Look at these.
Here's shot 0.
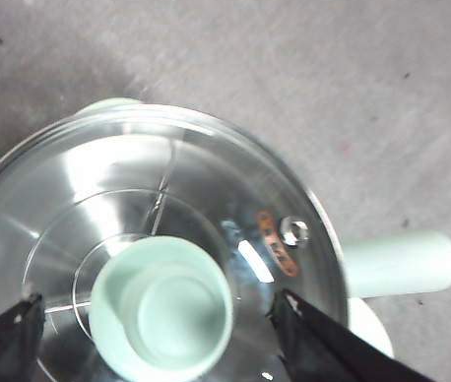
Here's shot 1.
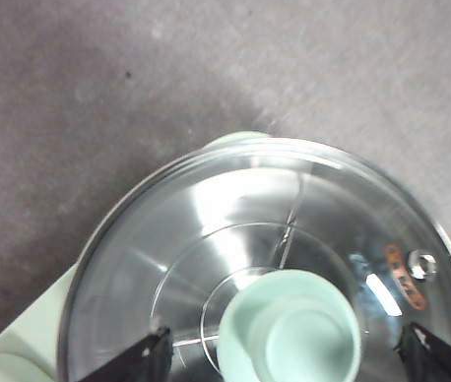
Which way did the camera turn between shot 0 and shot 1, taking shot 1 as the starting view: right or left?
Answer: Right
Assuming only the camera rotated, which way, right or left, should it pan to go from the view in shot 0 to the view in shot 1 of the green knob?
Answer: Left
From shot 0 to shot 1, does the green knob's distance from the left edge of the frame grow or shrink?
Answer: Grow
